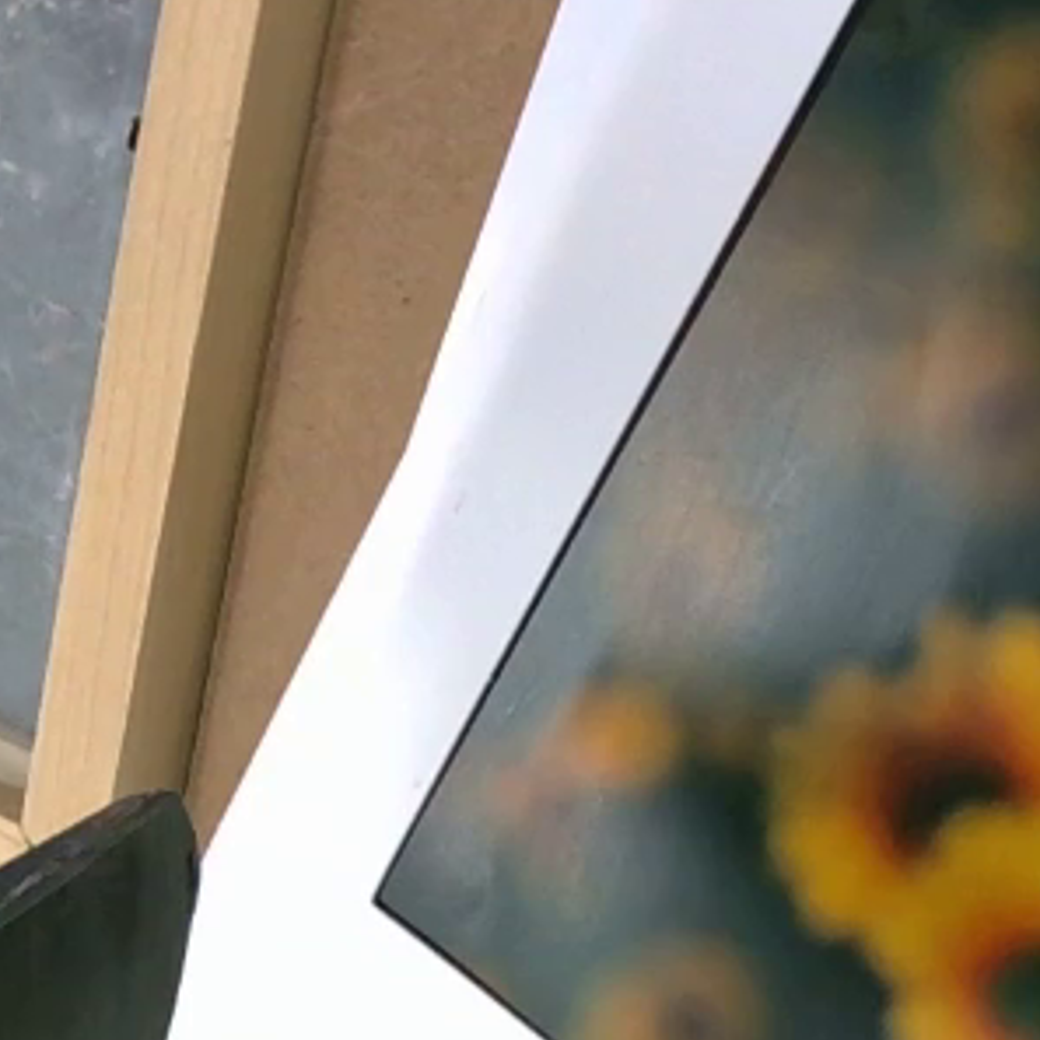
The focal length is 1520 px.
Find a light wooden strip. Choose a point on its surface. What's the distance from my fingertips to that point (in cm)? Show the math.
Where the fingertips would meet: at (617, 824), depth: about 15.0 cm
Light wooden strip: at (264, 71), depth: about 18.4 cm
Ahead = object depth - fingertip depth = 18.4 - 15.0 = 3.4 cm
Right of the fingertips: about -4.4 cm
Down from the fingertips: about -8.8 cm
Distance = sqrt(ahead^2 + right^2 + down^2) = sqrt(3.4^2 + (-4.4)^2 + (-8.8)^2) = 10.4 cm
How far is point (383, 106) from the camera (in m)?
0.189
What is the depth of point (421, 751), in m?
0.196
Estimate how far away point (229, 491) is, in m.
0.202
